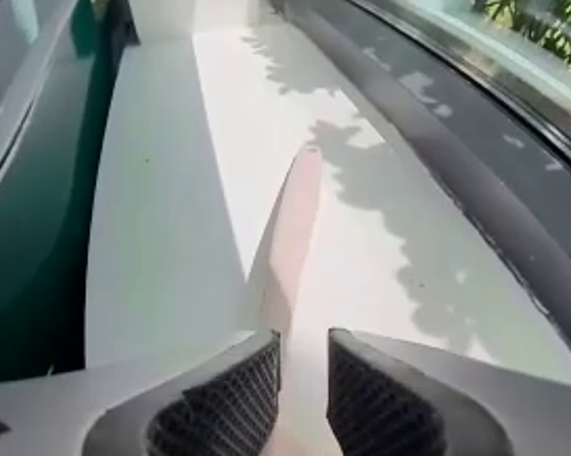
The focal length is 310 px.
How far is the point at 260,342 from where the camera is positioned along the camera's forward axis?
0.103 m

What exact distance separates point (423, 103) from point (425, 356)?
215 mm

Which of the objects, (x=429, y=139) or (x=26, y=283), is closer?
(x=26, y=283)

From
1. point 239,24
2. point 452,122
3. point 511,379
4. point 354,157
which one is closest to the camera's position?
point 511,379

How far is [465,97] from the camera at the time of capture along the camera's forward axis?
238 millimetres

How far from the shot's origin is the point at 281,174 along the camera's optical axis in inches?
10.31

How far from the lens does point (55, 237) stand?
0.748 ft

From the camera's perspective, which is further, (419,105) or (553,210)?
(419,105)

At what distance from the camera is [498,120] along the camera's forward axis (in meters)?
0.219

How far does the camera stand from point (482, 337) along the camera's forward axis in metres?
0.177

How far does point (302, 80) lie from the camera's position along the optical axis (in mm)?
345

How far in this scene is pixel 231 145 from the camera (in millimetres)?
286

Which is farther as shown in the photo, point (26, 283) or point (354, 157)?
point (354, 157)

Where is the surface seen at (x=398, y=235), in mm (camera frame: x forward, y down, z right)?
(223, 7, 82)

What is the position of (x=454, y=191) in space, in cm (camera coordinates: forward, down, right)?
(23.6, -2.6, 13.7)

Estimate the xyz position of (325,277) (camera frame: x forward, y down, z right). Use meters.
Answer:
(0.209, 0.033, 0.026)

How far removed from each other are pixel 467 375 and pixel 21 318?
264mm

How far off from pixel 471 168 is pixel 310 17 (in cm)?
32.1

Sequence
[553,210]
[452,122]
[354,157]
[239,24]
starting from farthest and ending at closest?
[239,24]
[354,157]
[452,122]
[553,210]

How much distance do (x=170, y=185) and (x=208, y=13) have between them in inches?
14.02

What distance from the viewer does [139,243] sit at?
228mm

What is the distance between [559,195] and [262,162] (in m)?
0.233

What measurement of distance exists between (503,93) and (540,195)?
124 mm
